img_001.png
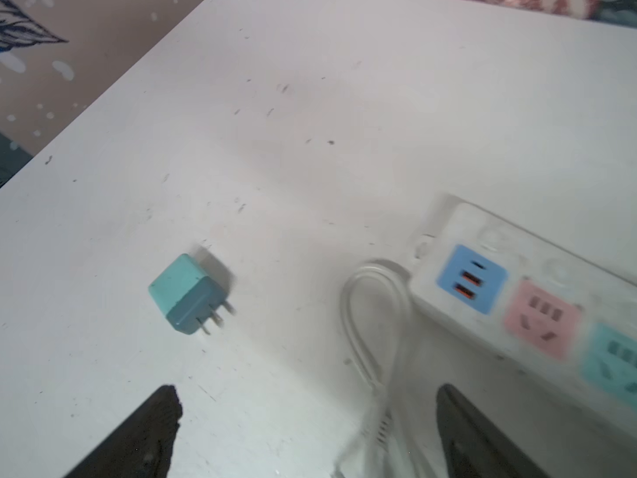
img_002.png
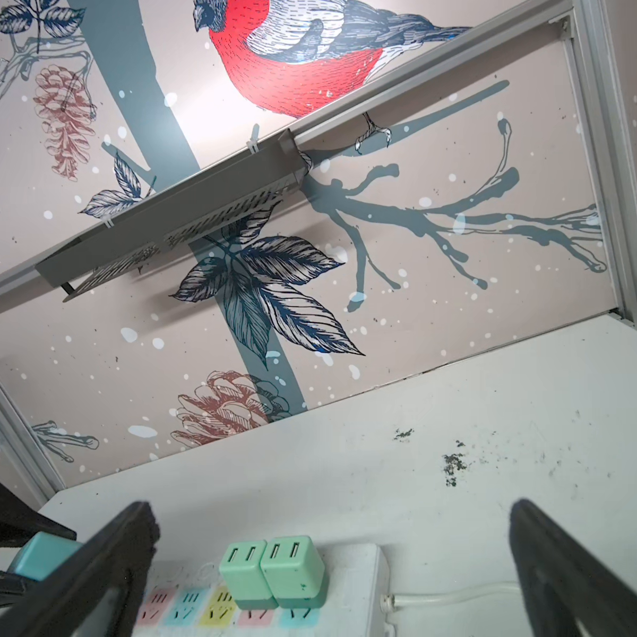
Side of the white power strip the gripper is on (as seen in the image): right
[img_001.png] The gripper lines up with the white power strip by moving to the right.
